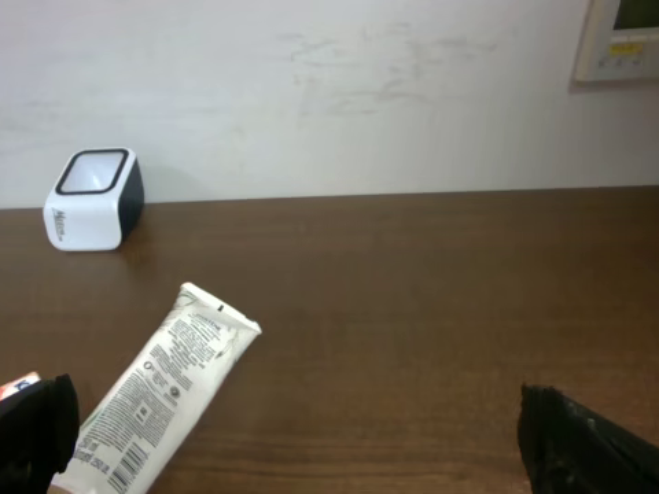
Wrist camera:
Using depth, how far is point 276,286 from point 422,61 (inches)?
13
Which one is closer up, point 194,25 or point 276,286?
point 276,286
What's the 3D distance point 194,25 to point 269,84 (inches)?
4
